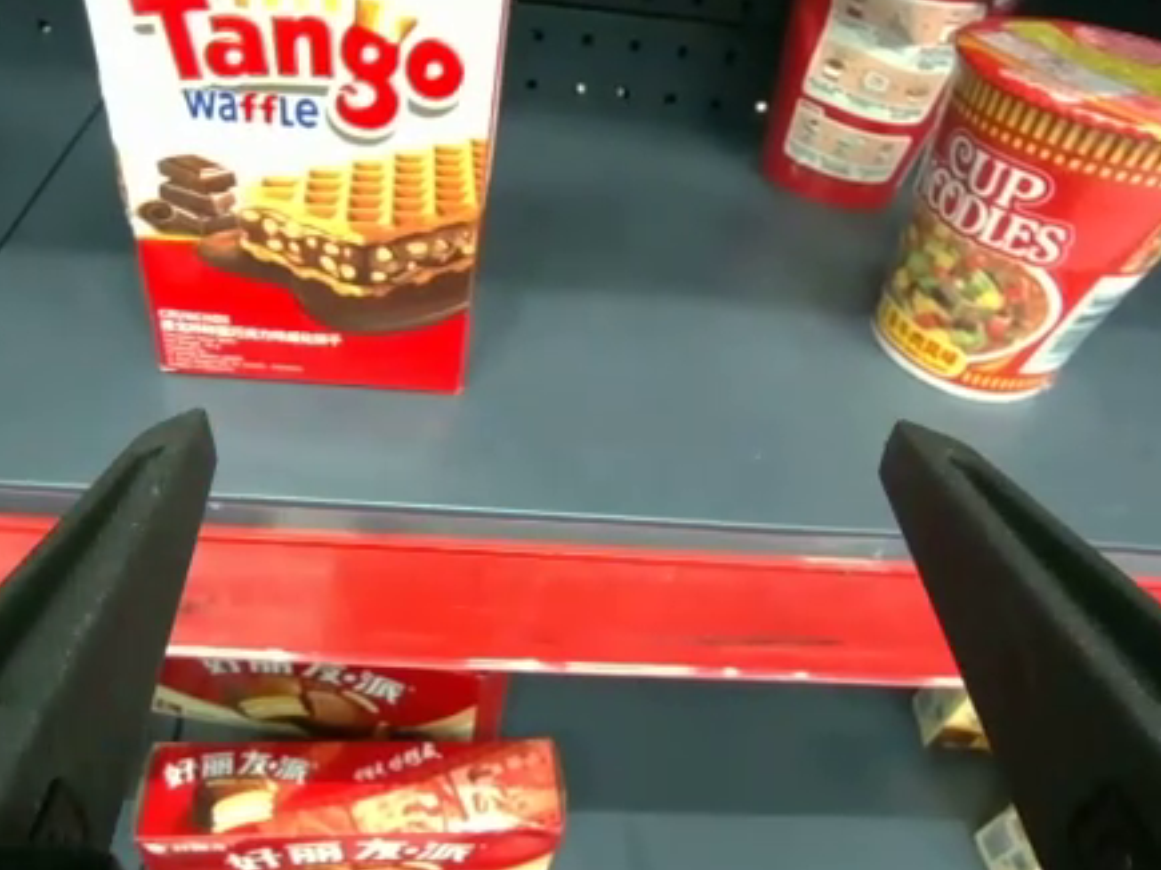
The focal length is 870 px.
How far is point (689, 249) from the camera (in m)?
0.391
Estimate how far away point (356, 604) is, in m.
0.262
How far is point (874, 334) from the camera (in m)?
0.355
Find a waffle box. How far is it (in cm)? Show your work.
Pixel: (297, 177)
Endpoints: (126, 192), (487, 192)
Apparent span = 487 − 126 = 361 px
Actual span ≈ 10.3 cm
Distance = focal length × actual span ÷ apparent span = 870 × 10.3 ÷ 361 = 24.8 cm
